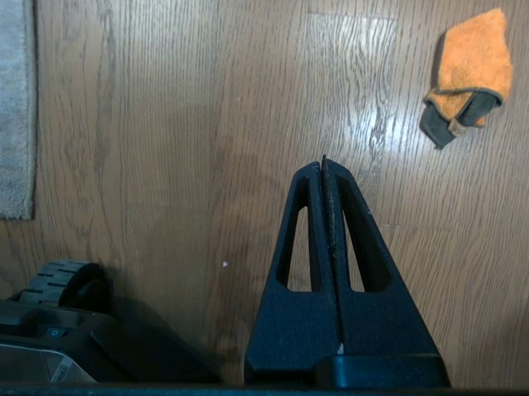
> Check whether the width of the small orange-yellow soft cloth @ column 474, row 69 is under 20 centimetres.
yes
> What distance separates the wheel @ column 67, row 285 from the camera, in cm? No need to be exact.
about 48 centimetres
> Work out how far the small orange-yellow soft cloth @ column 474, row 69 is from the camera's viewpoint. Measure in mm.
about 480 millimetres
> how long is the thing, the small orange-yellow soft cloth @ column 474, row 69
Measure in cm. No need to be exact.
about 17 centimetres
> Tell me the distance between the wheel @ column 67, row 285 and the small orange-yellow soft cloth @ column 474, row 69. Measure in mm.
about 597 millimetres
